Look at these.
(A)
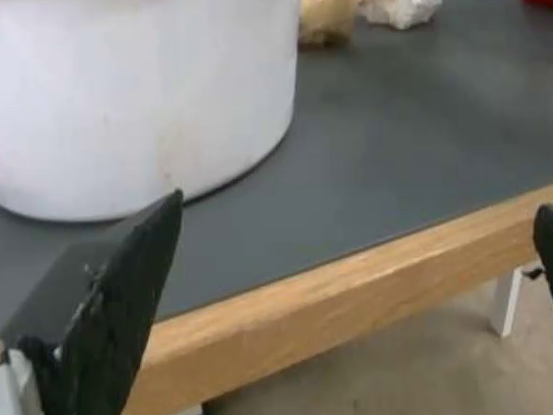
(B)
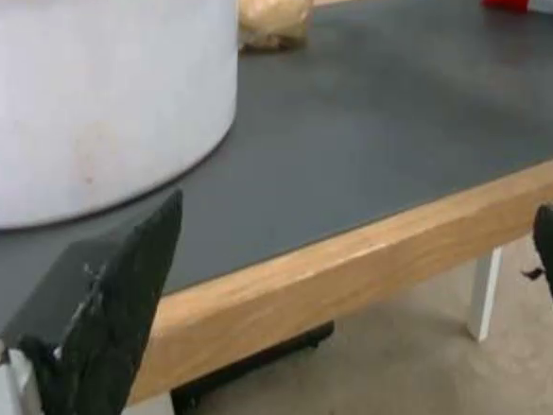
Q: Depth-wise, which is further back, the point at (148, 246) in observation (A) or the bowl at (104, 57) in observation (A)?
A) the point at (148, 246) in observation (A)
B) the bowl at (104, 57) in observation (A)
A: B)
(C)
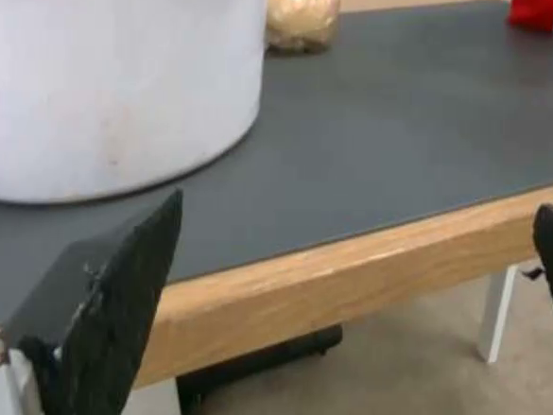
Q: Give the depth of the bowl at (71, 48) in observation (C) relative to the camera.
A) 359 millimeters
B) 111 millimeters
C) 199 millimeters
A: C)
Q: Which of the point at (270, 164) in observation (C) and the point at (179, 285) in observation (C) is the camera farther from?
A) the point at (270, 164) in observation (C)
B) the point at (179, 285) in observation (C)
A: A)
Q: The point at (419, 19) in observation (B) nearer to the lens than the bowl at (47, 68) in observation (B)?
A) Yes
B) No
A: B)
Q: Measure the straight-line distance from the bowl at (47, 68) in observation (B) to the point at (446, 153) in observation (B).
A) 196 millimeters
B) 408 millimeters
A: A)
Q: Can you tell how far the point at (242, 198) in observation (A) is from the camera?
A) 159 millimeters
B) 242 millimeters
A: B)
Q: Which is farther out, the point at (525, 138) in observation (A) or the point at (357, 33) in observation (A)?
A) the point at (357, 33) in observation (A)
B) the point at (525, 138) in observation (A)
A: A)
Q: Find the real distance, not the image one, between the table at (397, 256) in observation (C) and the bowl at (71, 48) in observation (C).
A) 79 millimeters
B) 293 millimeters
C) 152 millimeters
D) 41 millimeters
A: C)
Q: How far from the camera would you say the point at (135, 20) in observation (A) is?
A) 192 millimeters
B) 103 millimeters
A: A)
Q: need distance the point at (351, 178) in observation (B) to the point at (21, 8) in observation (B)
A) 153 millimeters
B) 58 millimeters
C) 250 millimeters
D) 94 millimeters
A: A)
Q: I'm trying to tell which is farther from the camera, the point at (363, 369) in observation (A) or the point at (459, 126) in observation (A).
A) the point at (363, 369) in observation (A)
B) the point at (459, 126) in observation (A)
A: A)
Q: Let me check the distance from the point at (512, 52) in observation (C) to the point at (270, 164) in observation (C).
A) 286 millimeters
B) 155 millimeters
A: A)
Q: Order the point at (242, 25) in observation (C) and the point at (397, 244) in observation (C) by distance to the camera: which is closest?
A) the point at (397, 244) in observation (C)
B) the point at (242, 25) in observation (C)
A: A)
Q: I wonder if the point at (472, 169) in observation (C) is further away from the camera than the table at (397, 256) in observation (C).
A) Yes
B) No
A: A)
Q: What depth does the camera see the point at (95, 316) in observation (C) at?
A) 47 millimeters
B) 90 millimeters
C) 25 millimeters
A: B)
